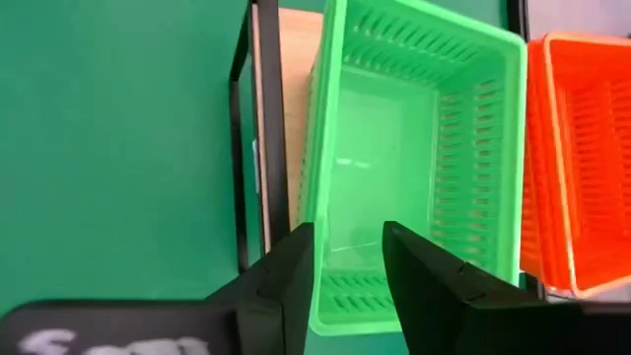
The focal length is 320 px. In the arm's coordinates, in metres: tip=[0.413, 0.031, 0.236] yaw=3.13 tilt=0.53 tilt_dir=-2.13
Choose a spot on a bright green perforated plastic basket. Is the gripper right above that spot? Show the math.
Bright green perforated plastic basket: at (414, 157)
Going straight down, the gripper lands at: (261, 215)
Gap right in the picture ~ 0.083 m
Gap up in the picture ~ 0.042 m
Picture right, in the arm's axes = (cos(yaw), sin(yaw)) = (cos(3.13), sin(3.13)) = (-1.000, 0.012)
Picture up, in the arm's axes = (-sin(yaw), cos(yaw)) = (-0.012, -1.000)
Move = gap right * picture right + gap up * picture up = 0.083 * (-1.000, 0.012) + 0.042 * (-0.012, -1.000) = (-0.084, -0.041) m
New position = tip + move = (0.413, 0.031) + (-0.084, -0.041) = (0.329, -0.010) m
Distance to move = sqrt((-0.084)**2 + (-0.041)**2) = 0.093 m
Lined up (within 0.02 m)? 0.093 >= 0.02, so no
